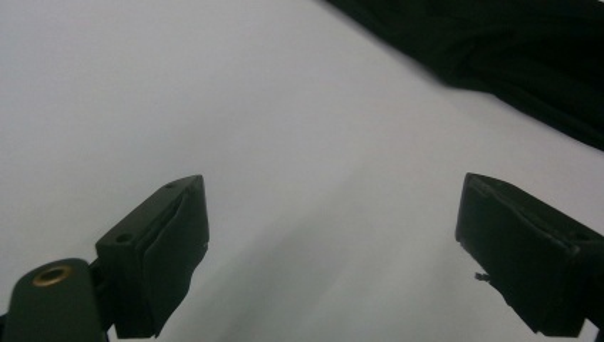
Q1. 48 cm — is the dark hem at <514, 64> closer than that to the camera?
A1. Yes.

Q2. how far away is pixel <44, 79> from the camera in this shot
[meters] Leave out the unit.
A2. 0.176

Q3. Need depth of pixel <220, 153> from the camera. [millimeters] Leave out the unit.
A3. 163

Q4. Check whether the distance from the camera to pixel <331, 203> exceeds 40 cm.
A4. No.

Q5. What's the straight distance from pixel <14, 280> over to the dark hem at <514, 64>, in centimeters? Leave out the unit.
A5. 30.8

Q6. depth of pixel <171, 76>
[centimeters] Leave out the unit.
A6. 18.9

